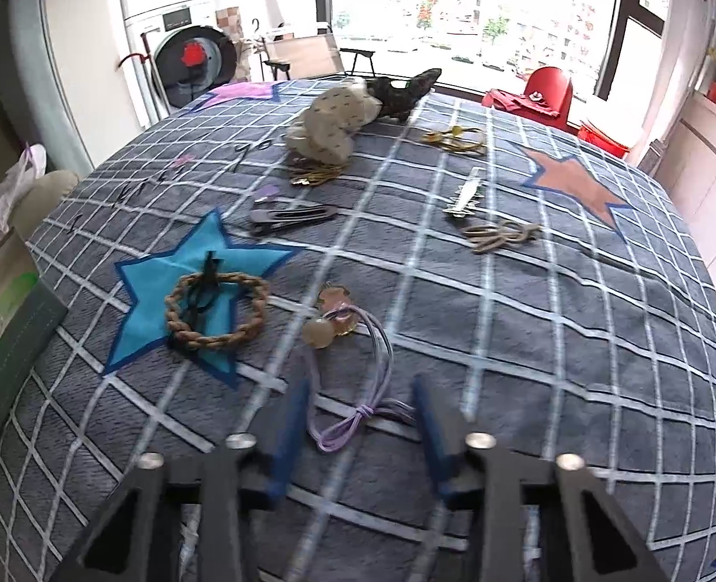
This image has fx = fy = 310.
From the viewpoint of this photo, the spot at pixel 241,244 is 0.18 m away.
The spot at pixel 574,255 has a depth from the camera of 0.18 m.
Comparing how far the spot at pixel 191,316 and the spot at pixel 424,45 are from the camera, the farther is the spot at pixel 424,45.
